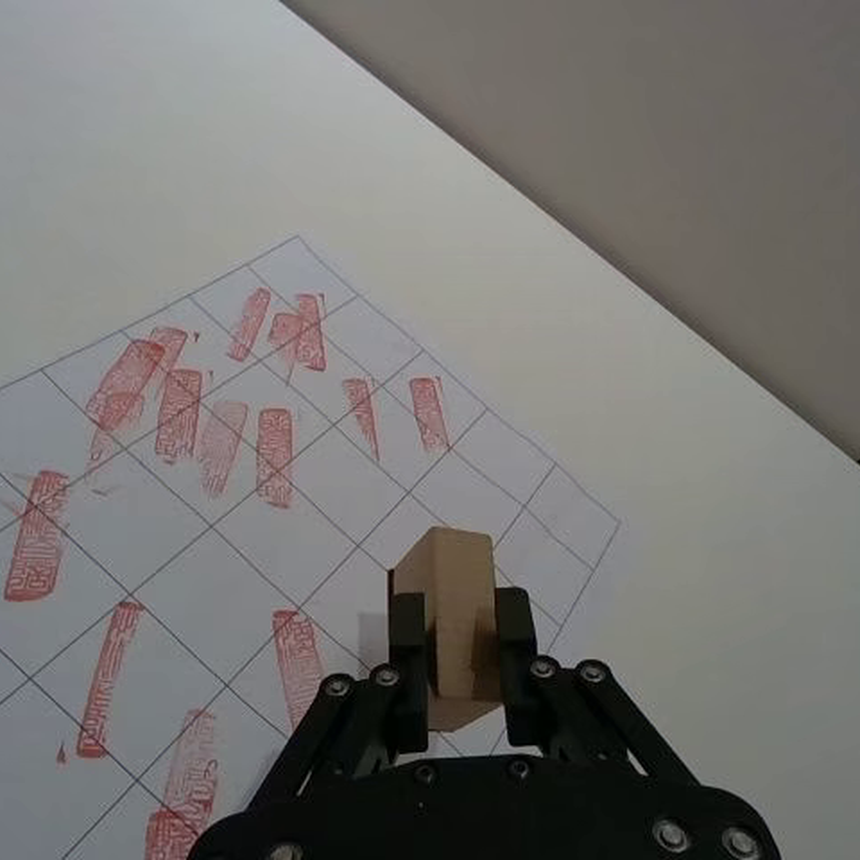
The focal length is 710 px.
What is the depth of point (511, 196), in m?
0.43
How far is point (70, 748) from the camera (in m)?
0.19
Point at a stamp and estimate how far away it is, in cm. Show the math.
Position in the image: (126, 617)
Edges: (88, 756), (127, 602)
Size in the image = √((127 - 88)² + (756 - 602)²) = 159 px
Real size ≈ 4.3 cm
Depth = focal length × real size / size in the image = 710 × 4.3 / 159 = 19.2 cm
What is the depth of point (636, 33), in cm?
37.6
